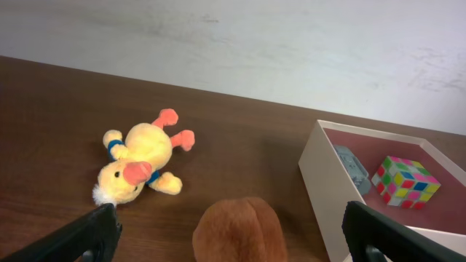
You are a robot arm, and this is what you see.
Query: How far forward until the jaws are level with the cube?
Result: roughly 20.5 cm
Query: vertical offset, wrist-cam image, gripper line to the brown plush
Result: down: 8.5 cm
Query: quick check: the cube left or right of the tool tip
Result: right
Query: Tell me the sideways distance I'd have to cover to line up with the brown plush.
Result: right: 0.4 cm
